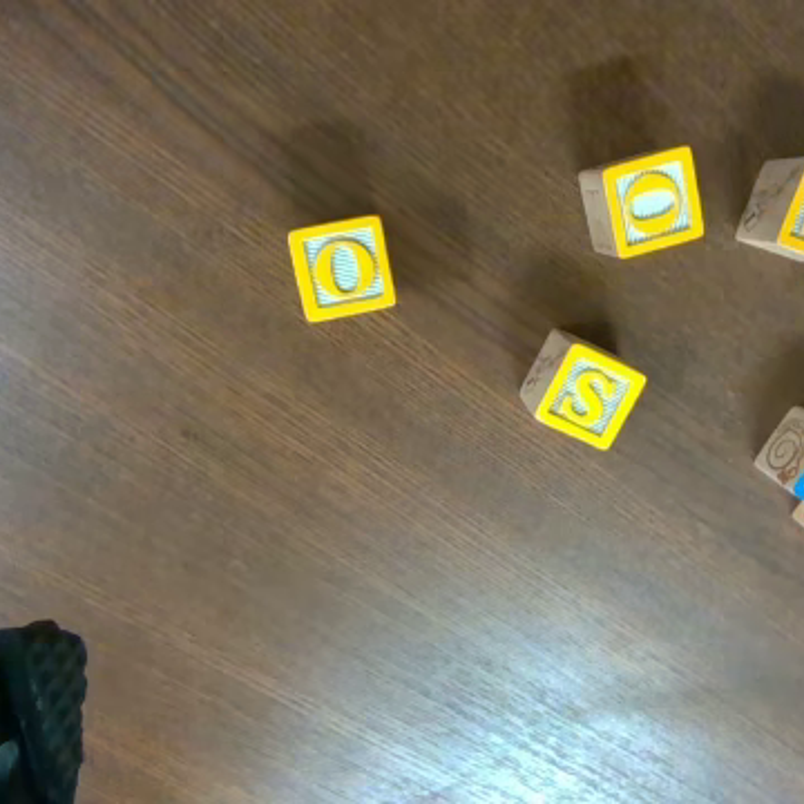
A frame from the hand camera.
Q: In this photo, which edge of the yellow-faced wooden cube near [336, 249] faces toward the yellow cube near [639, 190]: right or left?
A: right
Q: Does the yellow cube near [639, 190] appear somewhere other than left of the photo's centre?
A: yes
